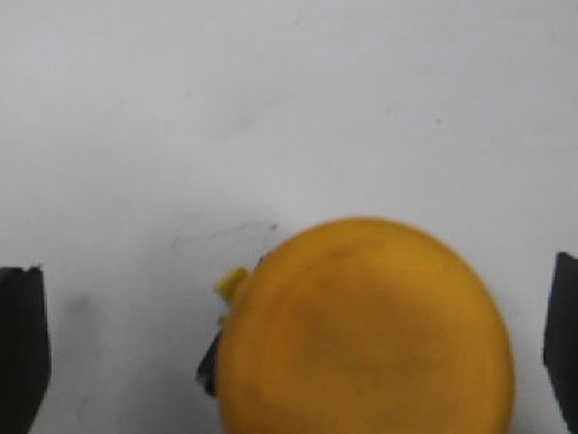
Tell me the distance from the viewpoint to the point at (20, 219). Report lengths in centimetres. The camera is 16 cm from the point at (20, 219).
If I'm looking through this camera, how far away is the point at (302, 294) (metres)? The point at (302, 294) sits about 0.09 m away.
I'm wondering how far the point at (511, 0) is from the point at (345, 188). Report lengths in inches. Somewhere around 3 in.
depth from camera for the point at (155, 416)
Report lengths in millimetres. Around 159 mm.
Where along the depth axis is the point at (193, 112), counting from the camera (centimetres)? That's 17 cm.
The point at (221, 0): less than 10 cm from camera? no
